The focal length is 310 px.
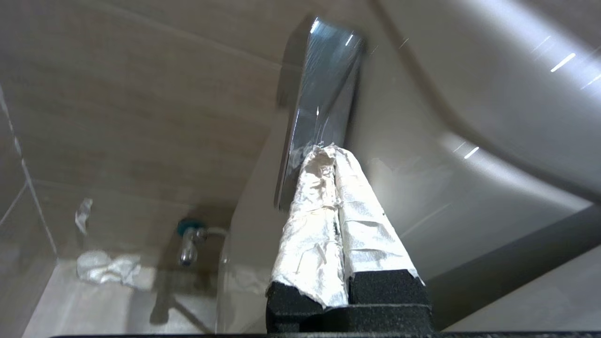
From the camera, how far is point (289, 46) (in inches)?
16.46
